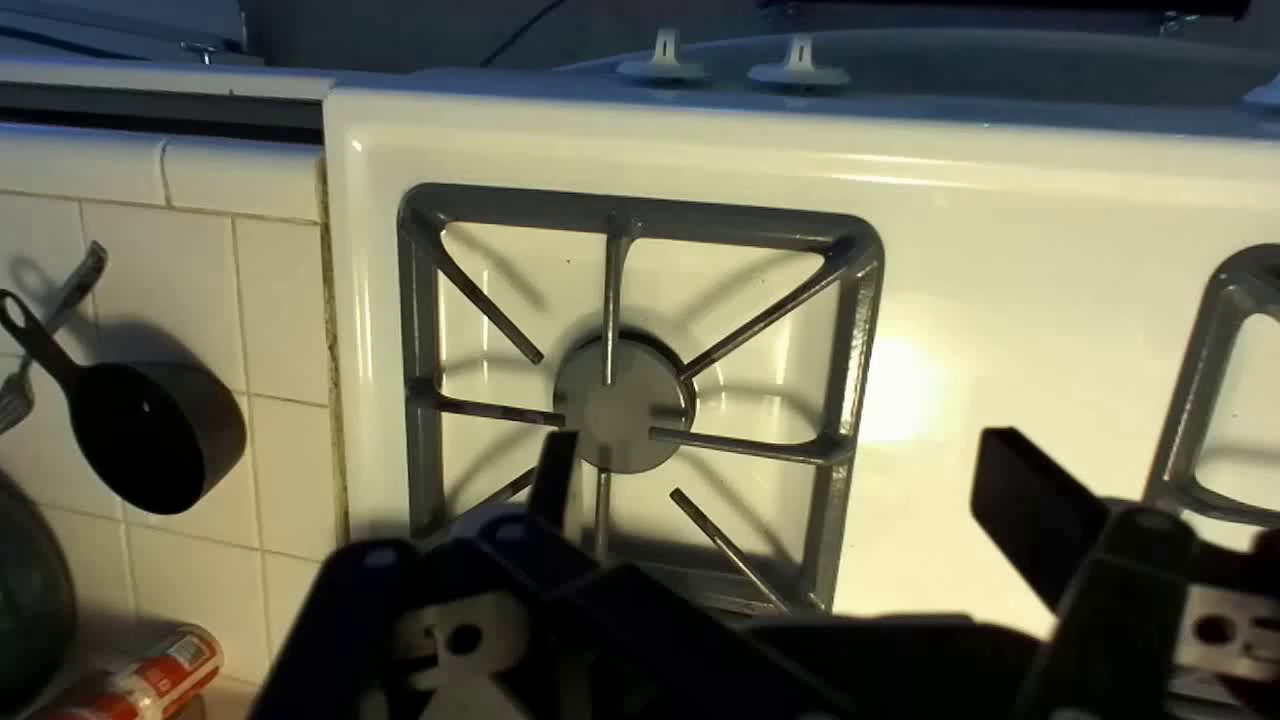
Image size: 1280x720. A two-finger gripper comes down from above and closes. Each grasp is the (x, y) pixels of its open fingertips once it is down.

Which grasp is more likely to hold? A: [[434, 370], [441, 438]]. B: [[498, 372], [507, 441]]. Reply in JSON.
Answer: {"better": "B", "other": "slips"}

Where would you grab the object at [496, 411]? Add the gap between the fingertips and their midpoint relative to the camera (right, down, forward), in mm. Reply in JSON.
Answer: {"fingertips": [[493, 385], [500, 430]], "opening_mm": 29, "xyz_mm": [-89, 26, 439]}

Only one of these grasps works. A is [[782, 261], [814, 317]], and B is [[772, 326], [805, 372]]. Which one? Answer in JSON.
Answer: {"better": "A", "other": "finger_hits_object"}

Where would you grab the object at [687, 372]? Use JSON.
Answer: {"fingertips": [[751, 287], [783, 334]]}

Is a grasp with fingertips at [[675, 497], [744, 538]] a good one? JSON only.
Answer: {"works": false, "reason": "too_narrow"}

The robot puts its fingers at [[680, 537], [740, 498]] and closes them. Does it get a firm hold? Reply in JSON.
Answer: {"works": true}

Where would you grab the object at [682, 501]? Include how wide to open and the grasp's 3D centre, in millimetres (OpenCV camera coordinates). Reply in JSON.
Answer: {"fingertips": [[699, 549], [753, 505]], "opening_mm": 46, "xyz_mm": [47, 95, 428]}

